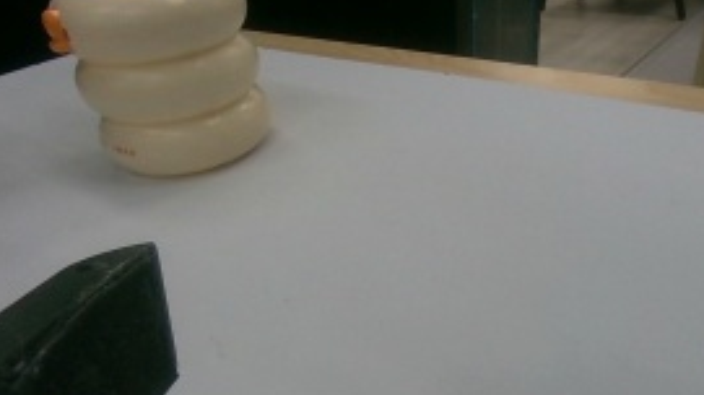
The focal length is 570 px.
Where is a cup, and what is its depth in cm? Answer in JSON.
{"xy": [164, 71], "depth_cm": 29.2}
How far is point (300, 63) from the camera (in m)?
0.50
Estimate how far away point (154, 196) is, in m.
0.32
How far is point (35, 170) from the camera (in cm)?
35.8
